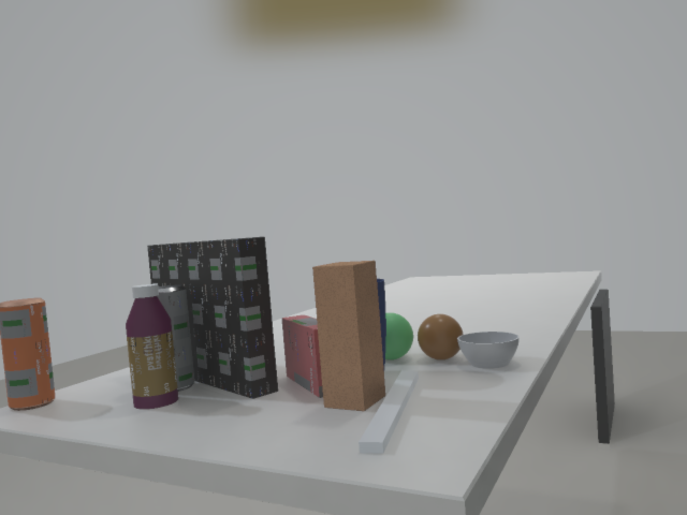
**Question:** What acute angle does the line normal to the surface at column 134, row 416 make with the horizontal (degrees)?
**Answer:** 90

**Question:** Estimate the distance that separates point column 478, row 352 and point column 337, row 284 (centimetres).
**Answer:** 23.0

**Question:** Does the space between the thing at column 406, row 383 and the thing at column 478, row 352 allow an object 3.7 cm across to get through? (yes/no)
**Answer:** Yes.

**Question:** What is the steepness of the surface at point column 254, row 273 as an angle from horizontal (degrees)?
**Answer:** 90

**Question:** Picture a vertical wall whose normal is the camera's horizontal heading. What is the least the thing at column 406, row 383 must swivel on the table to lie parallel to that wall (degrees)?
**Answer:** 75

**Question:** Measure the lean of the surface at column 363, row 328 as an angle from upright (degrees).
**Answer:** 0

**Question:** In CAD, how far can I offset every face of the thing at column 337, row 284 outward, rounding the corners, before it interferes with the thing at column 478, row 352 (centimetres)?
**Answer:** 14.0

